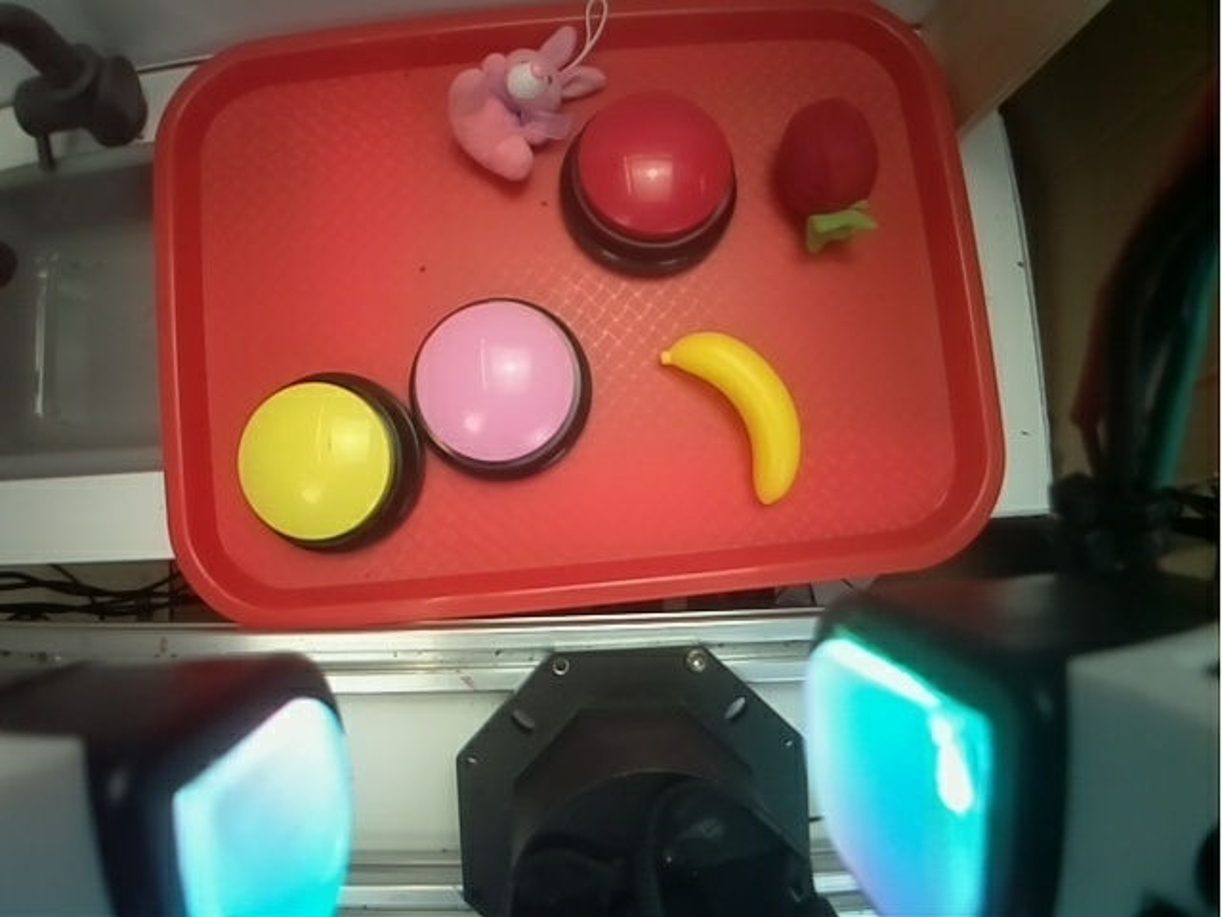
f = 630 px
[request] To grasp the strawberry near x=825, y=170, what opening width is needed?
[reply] That'd be about 4.9 cm.
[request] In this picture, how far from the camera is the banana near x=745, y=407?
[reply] About 30.2 cm from the camera.
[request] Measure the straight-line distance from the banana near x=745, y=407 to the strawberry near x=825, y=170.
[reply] I'd say 11.8 cm.
